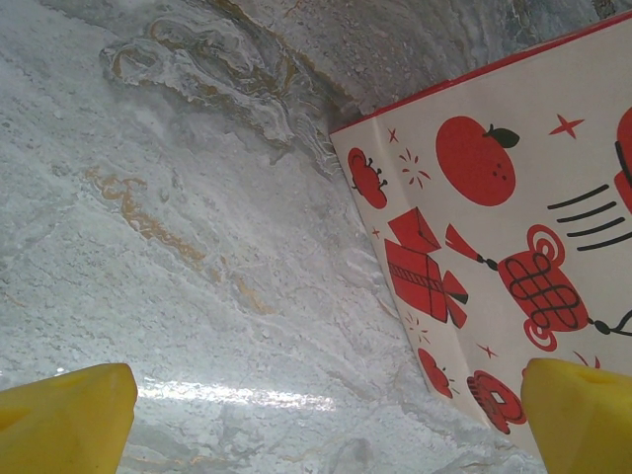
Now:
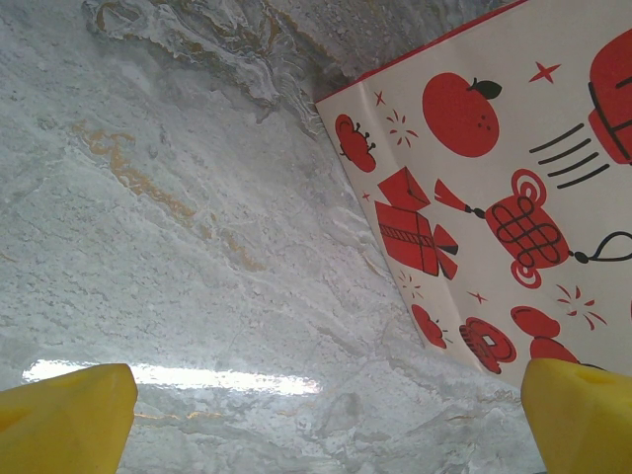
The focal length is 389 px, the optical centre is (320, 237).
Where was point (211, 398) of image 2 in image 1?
[216, 443]
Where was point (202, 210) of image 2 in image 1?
[213, 253]
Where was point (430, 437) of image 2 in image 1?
out of view
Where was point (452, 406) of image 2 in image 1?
[468, 452]
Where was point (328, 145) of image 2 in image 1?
[343, 185]
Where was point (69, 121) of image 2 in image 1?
[82, 167]
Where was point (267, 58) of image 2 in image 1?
[282, 99]
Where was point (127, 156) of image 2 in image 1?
[139, 200]
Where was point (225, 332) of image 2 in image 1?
[232, 376]
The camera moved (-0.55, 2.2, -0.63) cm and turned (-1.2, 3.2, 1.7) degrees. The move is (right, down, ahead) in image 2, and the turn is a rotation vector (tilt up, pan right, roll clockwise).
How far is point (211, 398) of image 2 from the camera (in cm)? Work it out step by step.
In image 1: (216, 443)
Lens distortion: small
With the camera's turn undone = (216, 443) rotated by (1.2, -3.2, -1.7) degrees = (200, 439)
Parallax in y = 439 − 398 = 41 px
Pixels from centre = 439 − 237 = 202 px
Depth = (focal length × move down − pixels from centre × move ahead) ÷ parallax = (389 × 2.2 − 202 × (-0.63)) ÷ 41 = (855.8 − (-127.26)) ÷ 41 = 983.06 ÷ 41 = 24.0 cm
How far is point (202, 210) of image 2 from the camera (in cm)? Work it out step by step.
In image 1: (213, 253)
Lens distortion: small
With the camera's turn undone = (213, 253) rotated by (1.2, -3.2, -1.7) degrees = (190, 249)
Parallax in y = 249 − 210 = 39 px
Pixels from centre = 249 − 237 = 12 px
Depth = (focal length × move down − pixels from centre × move ahead) ÷ parallax = (389 × 2.2 − 12 × (-0.63)) ÷ 39 = (855.8 − (-7.56)) ÷ 39 = 863.36 ÷ 39 = 22.1 cm
